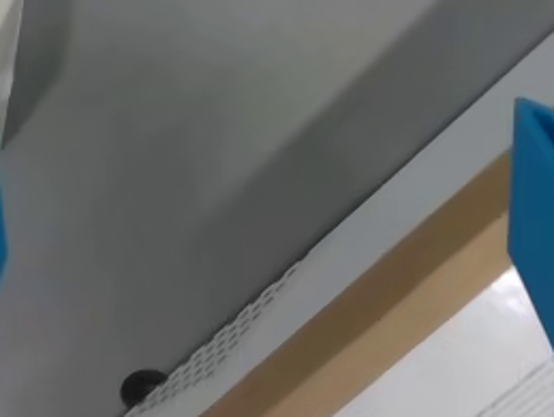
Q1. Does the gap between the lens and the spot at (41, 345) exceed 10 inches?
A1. Yes.

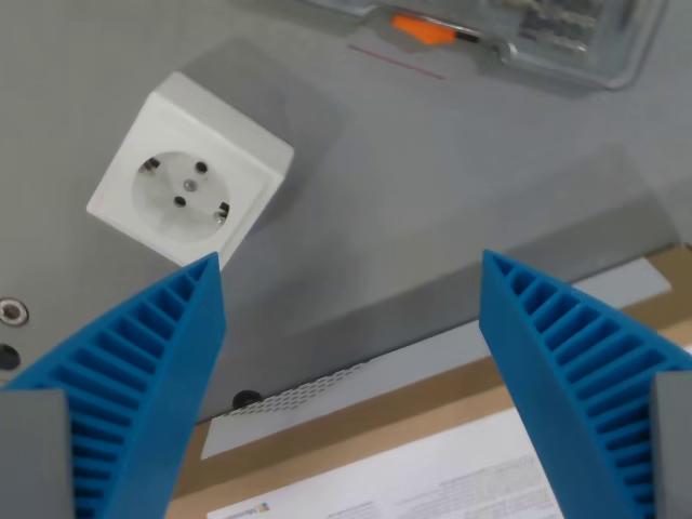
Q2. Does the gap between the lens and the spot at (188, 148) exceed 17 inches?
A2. No.

